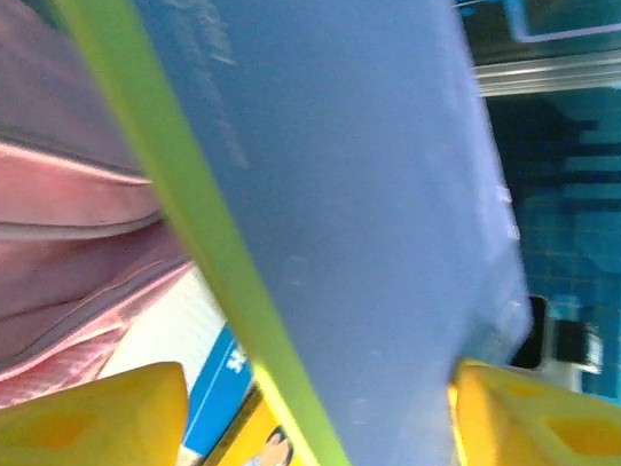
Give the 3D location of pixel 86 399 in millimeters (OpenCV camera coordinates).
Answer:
(-37, 28, 75)

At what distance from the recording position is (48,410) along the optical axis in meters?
0.07

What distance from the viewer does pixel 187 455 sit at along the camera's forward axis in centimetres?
32.4

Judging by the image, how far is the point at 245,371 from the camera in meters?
0.38

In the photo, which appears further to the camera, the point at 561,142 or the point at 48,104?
the point at 561,142

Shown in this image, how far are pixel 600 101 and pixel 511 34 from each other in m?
0.18

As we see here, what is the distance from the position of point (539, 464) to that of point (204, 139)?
0.07 meters

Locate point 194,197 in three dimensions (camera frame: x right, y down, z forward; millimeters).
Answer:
(-19, -6, 74)

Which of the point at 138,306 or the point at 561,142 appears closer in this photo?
the point at 138,306

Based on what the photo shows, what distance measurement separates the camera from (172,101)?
2.77 inches

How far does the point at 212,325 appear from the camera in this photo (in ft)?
1.12

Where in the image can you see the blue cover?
(338, 179)

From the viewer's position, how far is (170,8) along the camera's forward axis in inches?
2.74

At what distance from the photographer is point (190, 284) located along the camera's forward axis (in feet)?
1.04

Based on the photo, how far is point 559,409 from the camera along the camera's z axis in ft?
0.23

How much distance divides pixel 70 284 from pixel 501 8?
63.3 cm

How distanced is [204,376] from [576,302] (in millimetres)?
571

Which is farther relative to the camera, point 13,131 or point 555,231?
point 555,231
